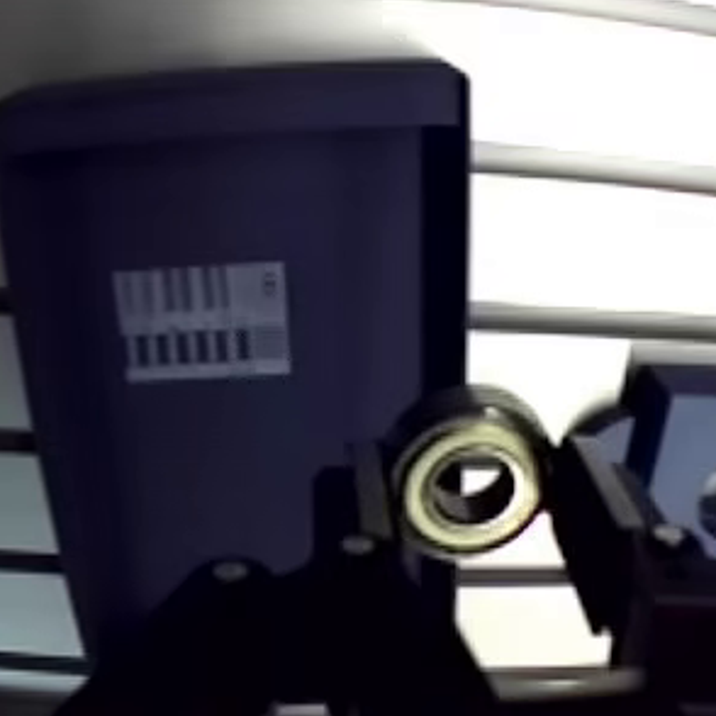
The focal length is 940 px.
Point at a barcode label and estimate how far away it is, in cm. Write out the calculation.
Location: (198, 312)
Endpoints: (120, 327), (285, 318)
Size in pixels = sqrt((285 - 120)^2 + (327 - 318)^2) = 165 px
Actual size: about 5.0 cm
Depth = focal length * actual size / size in pixels = 940 * 5.0 / 165 = 28.5 cm
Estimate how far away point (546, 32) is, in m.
0.25
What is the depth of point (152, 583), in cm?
32.1
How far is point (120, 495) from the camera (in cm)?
30.4
